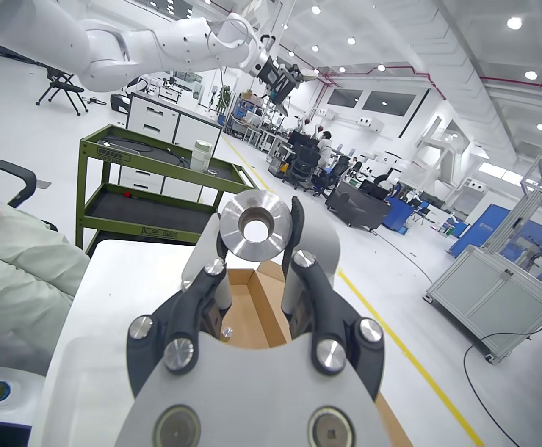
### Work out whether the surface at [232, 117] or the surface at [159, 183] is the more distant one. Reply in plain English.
Between the surface at [232, 117] and the surface at [159, 183], the greater distance from the camera belongs to the surface at [232, 117].

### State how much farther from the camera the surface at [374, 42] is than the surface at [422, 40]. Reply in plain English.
Relative to the surface at [422, 40], the surface at [374, 42] is further back by 1.02 m.

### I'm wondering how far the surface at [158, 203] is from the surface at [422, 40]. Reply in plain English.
The direct distance between the surface at [422, 40] and the surface at [158, 203] works out to 5.56 m.

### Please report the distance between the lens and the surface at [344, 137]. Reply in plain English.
Along the camera's viewing axis, the surface at [344, 137] is 7.51 m out.

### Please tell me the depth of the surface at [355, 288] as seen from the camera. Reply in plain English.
The camera's distance to the surface at [355, 288] comes out to 2.03 m.

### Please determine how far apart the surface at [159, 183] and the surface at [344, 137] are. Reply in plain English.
The vector from the surface at [159, 183] to the surface at [344, 137] has a length of 7.36 m.

